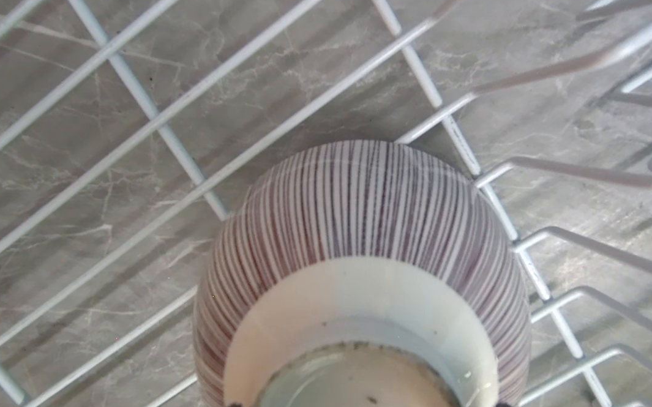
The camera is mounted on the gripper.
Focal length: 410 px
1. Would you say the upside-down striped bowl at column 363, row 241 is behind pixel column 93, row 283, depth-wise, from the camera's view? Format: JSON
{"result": false}
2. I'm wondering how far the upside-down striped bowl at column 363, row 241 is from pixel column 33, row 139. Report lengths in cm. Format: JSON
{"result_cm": 15}
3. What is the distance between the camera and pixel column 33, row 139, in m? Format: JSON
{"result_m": 0.18}
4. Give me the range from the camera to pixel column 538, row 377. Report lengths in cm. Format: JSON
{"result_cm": 17}
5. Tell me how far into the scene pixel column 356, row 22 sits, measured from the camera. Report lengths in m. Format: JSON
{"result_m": 0.15}
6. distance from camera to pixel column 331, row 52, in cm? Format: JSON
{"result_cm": 16}
